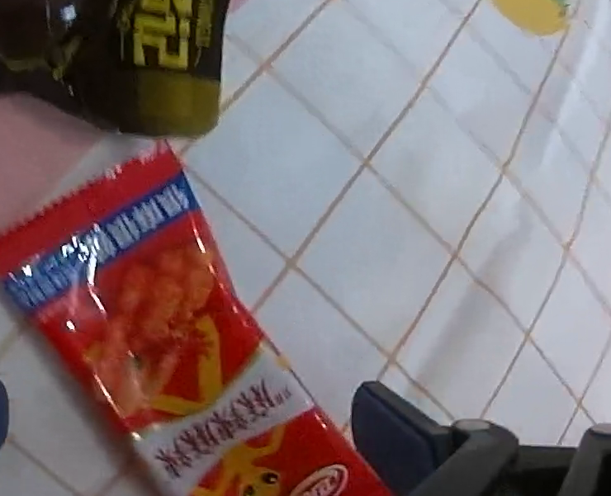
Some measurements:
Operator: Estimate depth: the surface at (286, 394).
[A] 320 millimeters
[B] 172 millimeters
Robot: B
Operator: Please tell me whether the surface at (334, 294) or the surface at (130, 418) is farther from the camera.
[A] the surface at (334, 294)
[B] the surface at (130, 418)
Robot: A
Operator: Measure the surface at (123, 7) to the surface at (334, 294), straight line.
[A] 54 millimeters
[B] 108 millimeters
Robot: B
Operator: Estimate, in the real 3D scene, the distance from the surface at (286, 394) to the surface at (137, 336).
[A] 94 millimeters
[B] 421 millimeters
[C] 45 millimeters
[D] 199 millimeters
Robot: C
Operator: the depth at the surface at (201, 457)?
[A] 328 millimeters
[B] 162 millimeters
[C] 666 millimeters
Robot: B
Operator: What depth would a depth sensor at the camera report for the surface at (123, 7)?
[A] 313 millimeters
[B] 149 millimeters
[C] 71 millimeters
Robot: B
